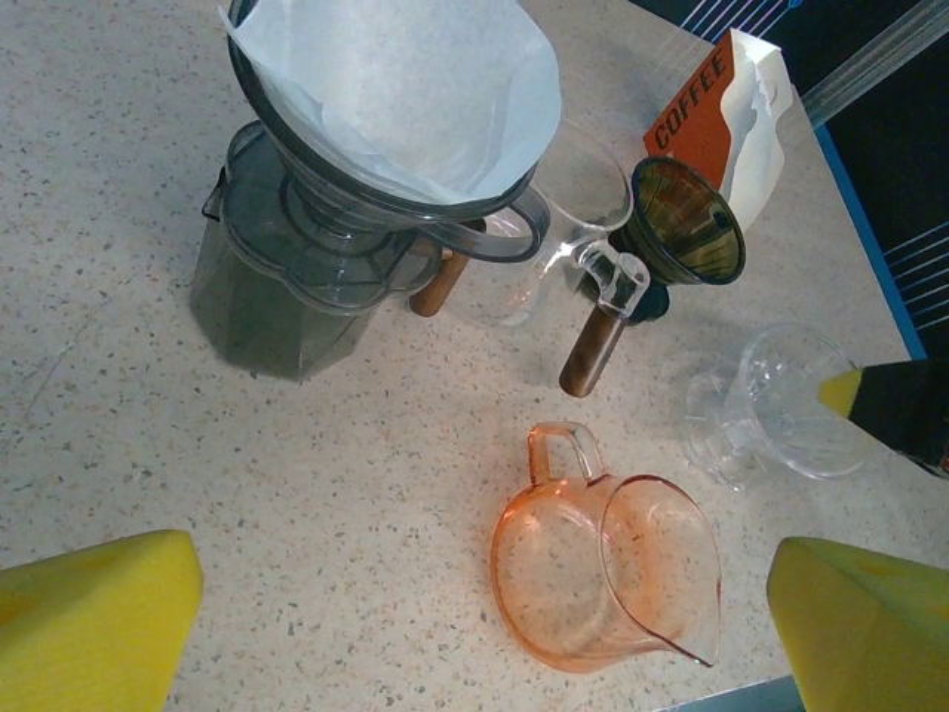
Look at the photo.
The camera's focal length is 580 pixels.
<question>If the gripper slid straight sideways into the dark server @ (280, 281), which side of the dark server @ (280, 281), as the camera sees it, would not take the hit, left or right?</question>
<answer>Left</answer>
<question>Suppose the image is mirrored so that its top and bottom trade places. Is the dark server @ (280, 281) then on the left or right side?</question>
<answer>Left</answer>
<question>Ranking the objects by how close they appear to the image's bottom edge, closest first, does the dark server @ (280, 281) rank above the white paper coffee filter @ (399, 89)?</question>
<answer>Yes</answer>
